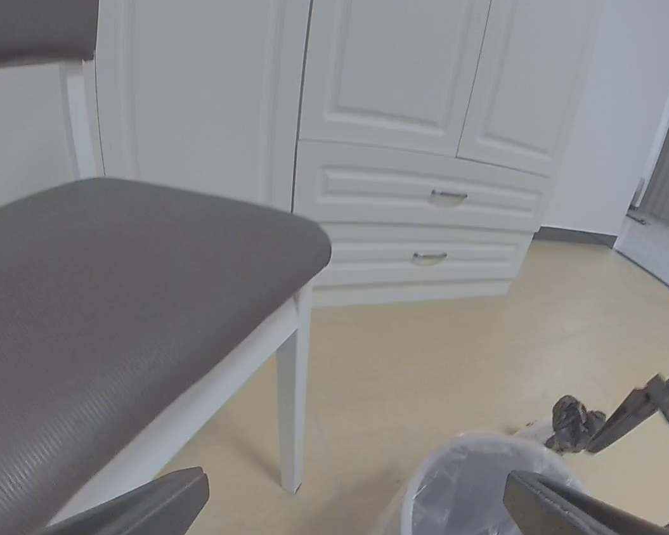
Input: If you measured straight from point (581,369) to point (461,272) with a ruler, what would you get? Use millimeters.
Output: It's about 477 millimeters.
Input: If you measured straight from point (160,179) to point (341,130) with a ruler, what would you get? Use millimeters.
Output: It's about 392 millimeters.
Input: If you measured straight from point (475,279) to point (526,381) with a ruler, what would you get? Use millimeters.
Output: It's about 386 millimeters.
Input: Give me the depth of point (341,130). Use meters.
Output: Depth: 0.69 meters.
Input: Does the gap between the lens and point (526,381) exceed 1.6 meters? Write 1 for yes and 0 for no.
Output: 0
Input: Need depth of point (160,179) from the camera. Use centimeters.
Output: It's 64 centimeters away.
